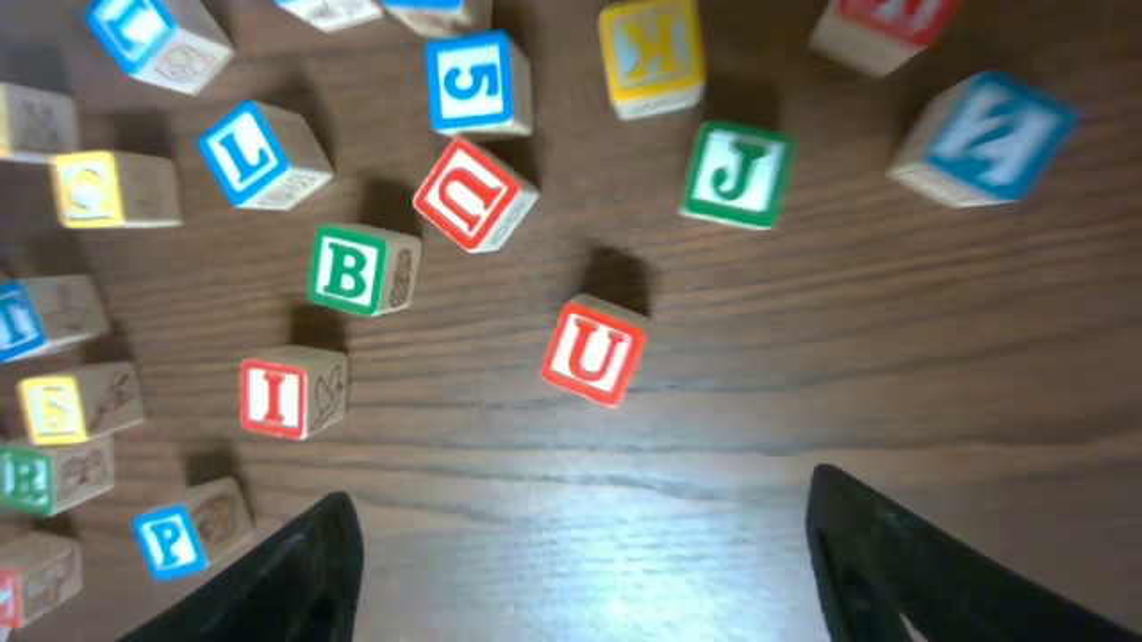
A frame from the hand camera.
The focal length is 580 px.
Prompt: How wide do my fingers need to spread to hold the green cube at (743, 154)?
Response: 30 millimeters or so.

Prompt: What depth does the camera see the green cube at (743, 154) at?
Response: Roughly 184 millimeters.

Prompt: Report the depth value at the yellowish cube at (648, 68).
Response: Estimated at 186 millimeters.

